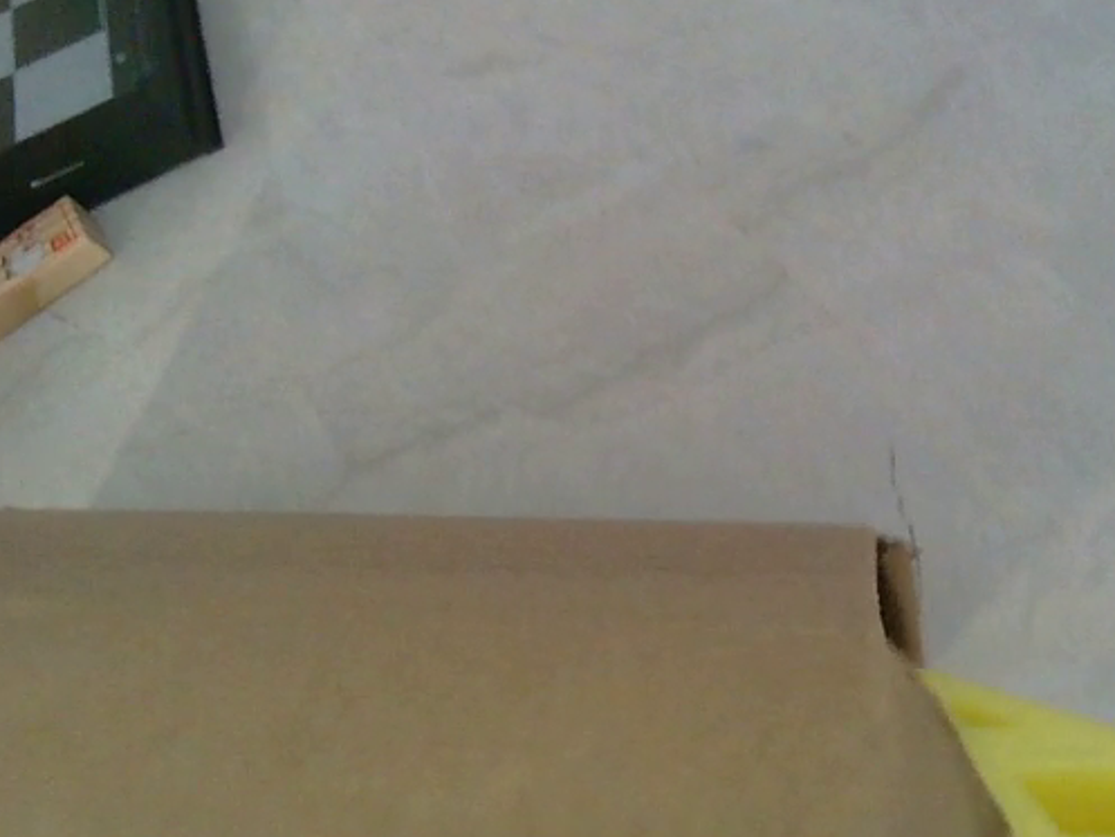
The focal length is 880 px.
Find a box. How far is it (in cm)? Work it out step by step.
Pixel: (59, 247)
Edge pixels: (3, 242), (48, 306)
Span in the image = √((48 - 3)² + (306 - 242)²) = 78 px
True span ≈ 3.1 cm
Depth = focal length · true span / span in the image = 880 · 3.1 / 78 = 35.0 cm
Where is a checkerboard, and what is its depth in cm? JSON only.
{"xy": [28, 12], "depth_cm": 36.0}
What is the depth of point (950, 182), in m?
0.282
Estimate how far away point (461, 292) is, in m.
0.306
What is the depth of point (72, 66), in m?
0.340
